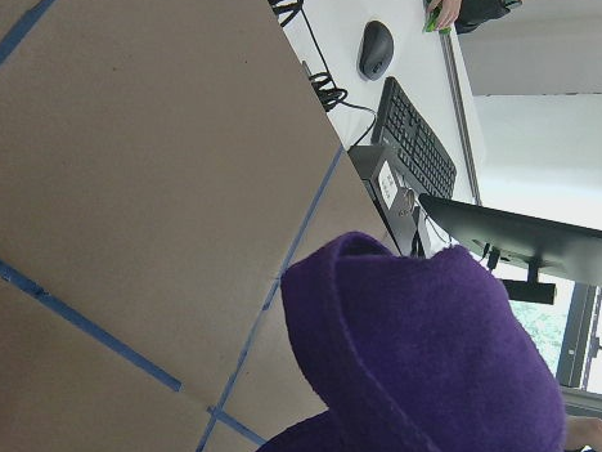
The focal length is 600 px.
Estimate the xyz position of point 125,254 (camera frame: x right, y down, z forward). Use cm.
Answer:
(-15.6, 2.5, 54.3)

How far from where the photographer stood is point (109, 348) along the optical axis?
53.7 centimetres

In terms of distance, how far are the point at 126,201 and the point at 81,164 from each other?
55 millimetres

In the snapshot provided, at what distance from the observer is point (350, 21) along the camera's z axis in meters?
1.027

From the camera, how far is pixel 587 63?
7.593 feet

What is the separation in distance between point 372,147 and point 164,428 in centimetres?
63.3

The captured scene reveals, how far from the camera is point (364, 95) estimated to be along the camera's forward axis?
1.097 meters

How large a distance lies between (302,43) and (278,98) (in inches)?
8.73

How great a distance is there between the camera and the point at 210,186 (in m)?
0.629

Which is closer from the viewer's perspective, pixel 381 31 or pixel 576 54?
pixel 381 31

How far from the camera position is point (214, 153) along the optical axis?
0.629 meters

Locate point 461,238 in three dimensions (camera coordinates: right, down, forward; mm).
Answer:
(321, 26, 1182)

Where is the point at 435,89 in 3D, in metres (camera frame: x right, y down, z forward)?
(0.314, -0.318, 1.395)

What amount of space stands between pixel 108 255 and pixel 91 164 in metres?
0.079

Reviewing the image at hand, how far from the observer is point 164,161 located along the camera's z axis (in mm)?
572

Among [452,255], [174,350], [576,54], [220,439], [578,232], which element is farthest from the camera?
[576,54]

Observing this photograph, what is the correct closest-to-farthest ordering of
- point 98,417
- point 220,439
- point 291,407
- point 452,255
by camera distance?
1. point 452,255
2. point 98,417
3. point 220,439
4. point 291,407

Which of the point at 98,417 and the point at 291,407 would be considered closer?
the point at 98,417

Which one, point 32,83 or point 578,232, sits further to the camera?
point 578,232

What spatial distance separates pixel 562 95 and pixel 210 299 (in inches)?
81.88

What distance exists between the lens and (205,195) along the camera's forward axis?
24.51 inches

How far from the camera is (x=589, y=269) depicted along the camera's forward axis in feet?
3.470

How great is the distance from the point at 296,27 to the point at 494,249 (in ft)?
1.916
